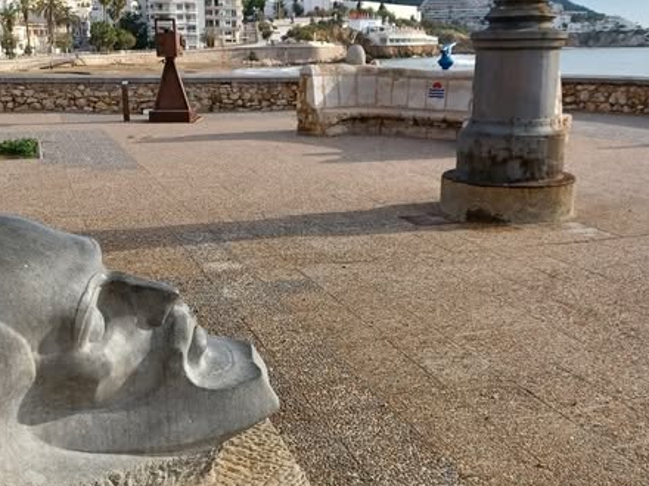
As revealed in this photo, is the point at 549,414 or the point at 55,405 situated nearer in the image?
the point at 55,405

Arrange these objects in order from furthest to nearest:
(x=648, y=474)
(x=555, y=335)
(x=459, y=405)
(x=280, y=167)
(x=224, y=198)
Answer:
(x=280, y=167)
(x=224, y=198)
(x=555, y=335)
(x=459, y=405)
(x=648, y=474)

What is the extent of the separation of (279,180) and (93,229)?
2.59 metres

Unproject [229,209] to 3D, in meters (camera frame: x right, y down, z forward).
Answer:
(-0.85, -0.30, 6.49)

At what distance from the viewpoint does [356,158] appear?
947 centimetres

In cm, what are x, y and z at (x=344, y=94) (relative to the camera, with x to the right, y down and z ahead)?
(32, -240, 1187)

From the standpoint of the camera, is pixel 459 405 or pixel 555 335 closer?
pixel 459 405

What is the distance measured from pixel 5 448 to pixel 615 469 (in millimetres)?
1980

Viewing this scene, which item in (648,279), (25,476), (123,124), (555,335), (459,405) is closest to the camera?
(25,476)

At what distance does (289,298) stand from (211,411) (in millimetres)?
2480

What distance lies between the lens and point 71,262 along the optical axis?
5.29 feet

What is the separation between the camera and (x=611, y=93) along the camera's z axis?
15067 mm

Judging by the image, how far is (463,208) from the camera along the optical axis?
610 cm

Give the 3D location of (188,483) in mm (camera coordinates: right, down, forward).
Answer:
(-348, 615, 1843)

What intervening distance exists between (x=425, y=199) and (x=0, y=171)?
4919 millimetres

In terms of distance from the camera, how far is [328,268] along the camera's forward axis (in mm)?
4815

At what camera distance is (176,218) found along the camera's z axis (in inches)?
242

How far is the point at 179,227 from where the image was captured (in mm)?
5838

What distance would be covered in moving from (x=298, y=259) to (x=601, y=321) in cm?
200

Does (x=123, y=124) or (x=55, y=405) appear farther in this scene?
(x=123, y=124)

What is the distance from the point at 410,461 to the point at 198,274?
2422 millimetres

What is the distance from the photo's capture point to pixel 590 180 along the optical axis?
798cm

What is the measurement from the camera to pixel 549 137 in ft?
19.6
